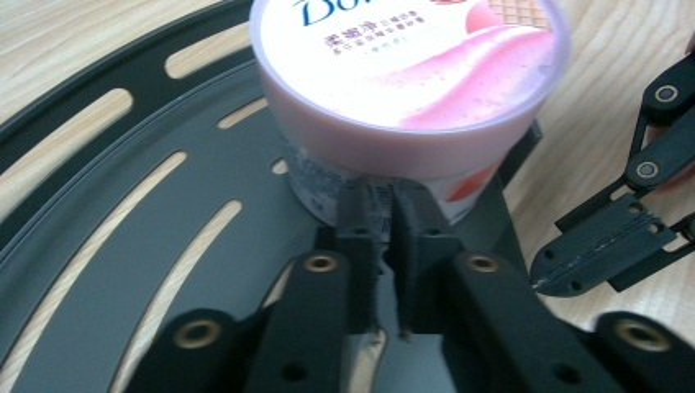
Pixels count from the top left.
(1) Which lies at a shorter distance from the camera: point x=195, y=271 or the cup at x=410, y=74? Tell me briefly.
Solution: Should be the cup at x=410, y=74.
(2) Work out how far point x=279, y=252 is from the camera's viewpoint. Tell me briefly.
Solution: The depth is 0.148 meters.
(3) Identify the one closer to the camera: point x=282, y=23 or point x=604, y=49. Tell me briefly.
Solution: Looks like point x=282, y=23.
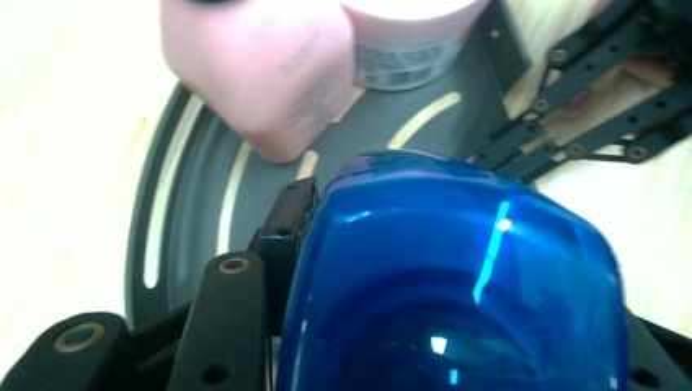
(4) Which lies at a shorter distance from the camera: point x=327, y=83 or point x=614, y=98? Tell me briefly.
Solution: Should be point x=327, y=83.
(5) Work out how far point x=74, y=132 is from the camera's viewpoint. Tell me briefly.
Solution: The depth is 0.220 meters.
(6) Identify the one closer to the camera: point x=408, y=145 or point x=170, y=333. Tell me briefly.
Solution: Looks like point x=170, y=333.
